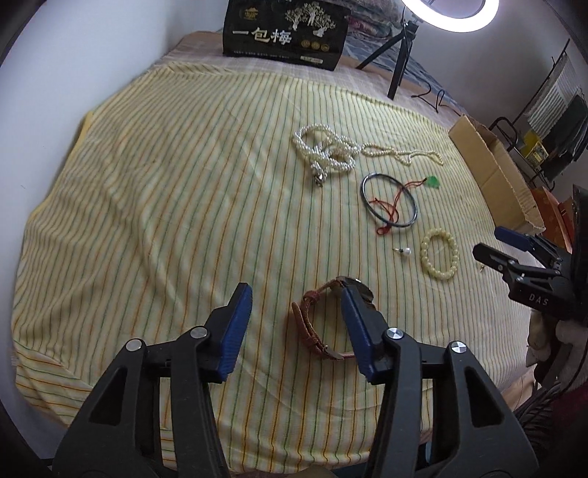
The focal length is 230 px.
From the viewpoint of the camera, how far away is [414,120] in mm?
341

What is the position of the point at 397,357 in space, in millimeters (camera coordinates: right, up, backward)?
(34, -41, -61)

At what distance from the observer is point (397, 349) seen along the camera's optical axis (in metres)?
0.064

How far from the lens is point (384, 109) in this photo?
33.1cm

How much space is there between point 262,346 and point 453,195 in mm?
304

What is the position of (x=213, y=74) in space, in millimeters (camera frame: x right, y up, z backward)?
(-123, 240, -268)

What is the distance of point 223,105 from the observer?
231 mm

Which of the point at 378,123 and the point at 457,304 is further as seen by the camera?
the point at 378,123

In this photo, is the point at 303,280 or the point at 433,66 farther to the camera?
the point at 433,66

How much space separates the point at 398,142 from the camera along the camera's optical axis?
284 mm

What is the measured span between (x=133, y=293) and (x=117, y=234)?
5.2 centimetres

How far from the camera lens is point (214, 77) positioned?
0.860 feet

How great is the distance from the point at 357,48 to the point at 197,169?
868 millimetres

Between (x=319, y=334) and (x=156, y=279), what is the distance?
0.121 meters

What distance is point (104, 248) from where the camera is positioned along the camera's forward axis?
13.1 cm

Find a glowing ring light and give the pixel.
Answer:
(450, 14)

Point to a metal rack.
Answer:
(551, 121)

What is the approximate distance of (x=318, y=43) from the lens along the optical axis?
1.056ft

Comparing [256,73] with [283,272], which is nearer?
[283,272]
